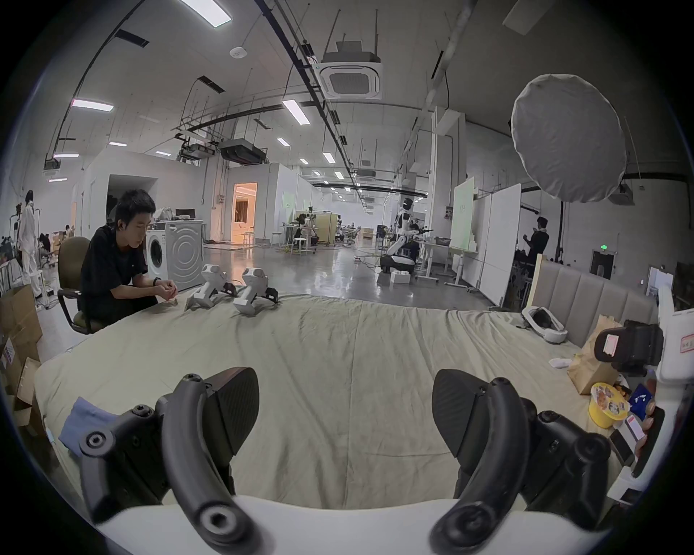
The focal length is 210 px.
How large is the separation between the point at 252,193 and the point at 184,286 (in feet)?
18.290

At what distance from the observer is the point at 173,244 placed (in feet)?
5.573

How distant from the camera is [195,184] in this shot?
514.3cm

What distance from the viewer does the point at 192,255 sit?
2009 millimetres

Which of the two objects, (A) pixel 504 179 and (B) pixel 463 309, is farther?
(A) pixel 504 179

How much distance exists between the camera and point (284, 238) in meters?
6.666

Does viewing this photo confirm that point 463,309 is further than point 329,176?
No

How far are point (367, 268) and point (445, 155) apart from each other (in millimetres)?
4185

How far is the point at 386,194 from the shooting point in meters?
6.713

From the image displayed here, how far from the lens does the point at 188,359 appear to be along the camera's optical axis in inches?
16.16

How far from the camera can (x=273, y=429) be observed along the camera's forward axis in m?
0.290

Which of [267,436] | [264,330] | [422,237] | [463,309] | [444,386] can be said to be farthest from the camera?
[422,237]

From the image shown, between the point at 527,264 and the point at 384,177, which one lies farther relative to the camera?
the point at 384,177

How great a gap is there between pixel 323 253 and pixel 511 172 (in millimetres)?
7194

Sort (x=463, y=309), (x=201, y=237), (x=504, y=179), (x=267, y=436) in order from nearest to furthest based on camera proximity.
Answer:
(x=267, y=436) → (x=201, y=237) → (x=463, y=309) → (x=504, y=179)

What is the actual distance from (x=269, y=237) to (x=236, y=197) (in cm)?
207.9

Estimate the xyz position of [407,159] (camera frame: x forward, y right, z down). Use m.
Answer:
(6.278, 2.148, -4.233)

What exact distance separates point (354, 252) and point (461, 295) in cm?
371.9

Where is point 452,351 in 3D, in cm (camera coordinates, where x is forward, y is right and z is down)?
(60.3, 35.2, 24.3)

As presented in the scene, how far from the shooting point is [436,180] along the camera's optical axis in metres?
5.131

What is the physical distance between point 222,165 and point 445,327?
7984mm

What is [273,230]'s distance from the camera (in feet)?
21.205

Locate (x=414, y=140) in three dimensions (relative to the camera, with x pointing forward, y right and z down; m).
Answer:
(5.630, 2.247, -4.615)
